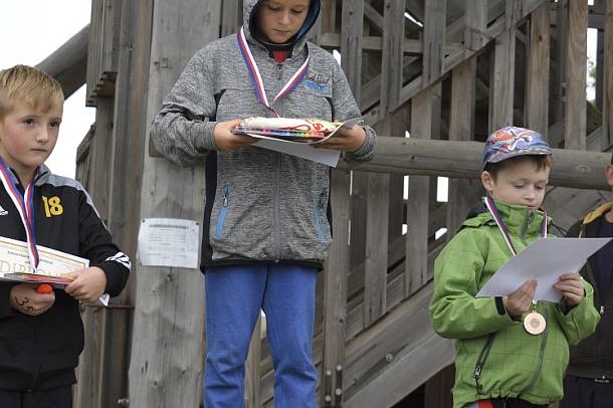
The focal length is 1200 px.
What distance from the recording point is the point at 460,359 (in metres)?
4.20

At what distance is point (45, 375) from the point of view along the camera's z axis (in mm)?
3808

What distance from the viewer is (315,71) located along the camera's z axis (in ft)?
13.6

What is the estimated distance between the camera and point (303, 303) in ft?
13.1

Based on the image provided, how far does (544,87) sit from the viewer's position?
22.2ft

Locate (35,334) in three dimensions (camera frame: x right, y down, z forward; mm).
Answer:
(-864, 415, 3840)

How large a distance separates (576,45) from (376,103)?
1.20m

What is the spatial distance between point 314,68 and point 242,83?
27cm

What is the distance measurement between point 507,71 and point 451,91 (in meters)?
0.33

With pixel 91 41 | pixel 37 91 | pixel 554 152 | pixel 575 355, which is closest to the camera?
pixel 37 91

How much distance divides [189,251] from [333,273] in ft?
7.57

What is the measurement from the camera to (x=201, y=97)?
13.1 ft

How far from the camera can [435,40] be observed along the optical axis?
21.6 feet

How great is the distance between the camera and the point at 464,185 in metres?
6.66

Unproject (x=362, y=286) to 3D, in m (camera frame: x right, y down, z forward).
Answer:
(0.33, 0.49, 7.16)

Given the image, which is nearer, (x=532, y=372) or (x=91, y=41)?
(x=532, y=372)

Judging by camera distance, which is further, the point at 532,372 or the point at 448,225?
the point at 448,225

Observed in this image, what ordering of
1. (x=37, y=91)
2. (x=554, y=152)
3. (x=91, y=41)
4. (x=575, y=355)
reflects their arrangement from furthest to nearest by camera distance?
(x=91, y=41) → (x=554, y=152) → (x=575, y=355) → (x=37, y=91)

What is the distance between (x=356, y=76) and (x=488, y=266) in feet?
7.84

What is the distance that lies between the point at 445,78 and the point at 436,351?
64.5 inches

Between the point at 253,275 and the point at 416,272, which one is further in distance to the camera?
the point at 416,272

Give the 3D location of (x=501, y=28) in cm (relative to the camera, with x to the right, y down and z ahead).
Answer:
(109, -98, 671)

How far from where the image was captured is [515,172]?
167 inches
